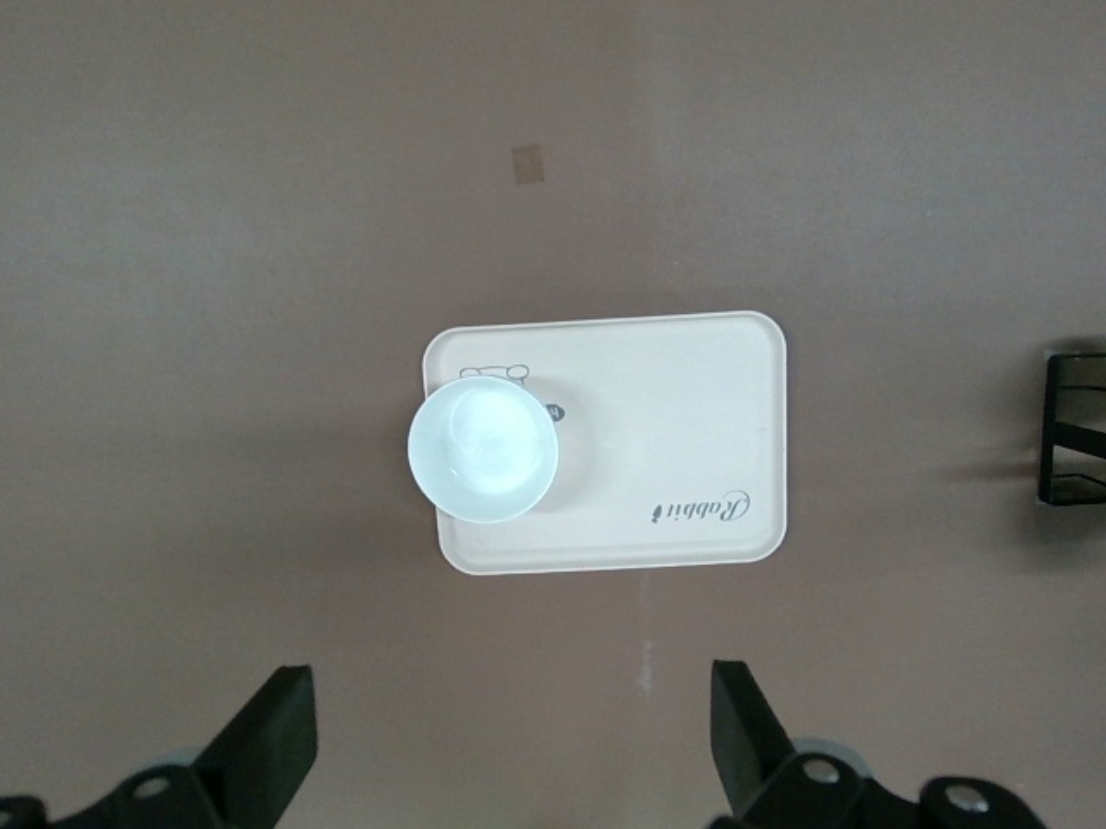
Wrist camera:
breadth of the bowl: 5 in
